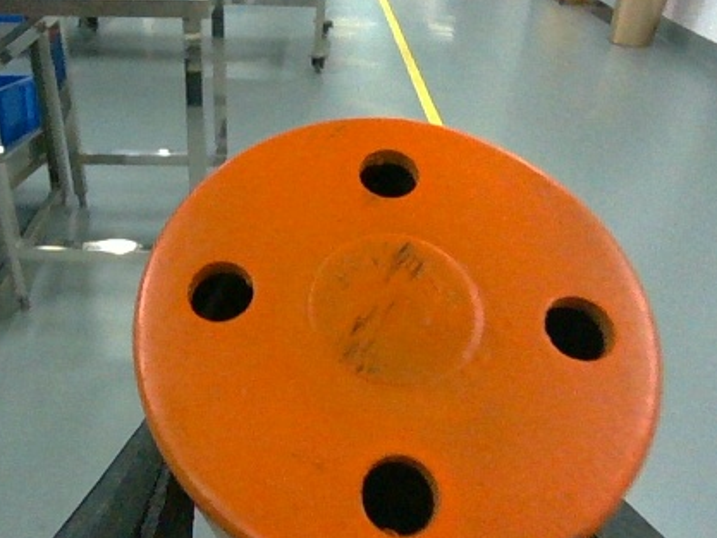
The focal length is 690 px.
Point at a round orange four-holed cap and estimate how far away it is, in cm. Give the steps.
Location: (398, 354)
Opposite edges: (158, 242), (632, 478)
Size in pixels = √((632 - 158)² + (478 - 242)²) = 530 px
Physical size ≈ 5.0 cm
Distance from the camera = focal length · physical size / size in pixels = 690 · 5.0 / 530 = 6.5 cm
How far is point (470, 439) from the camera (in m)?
0.064
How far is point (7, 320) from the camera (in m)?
1.757
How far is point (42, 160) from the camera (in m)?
2.163
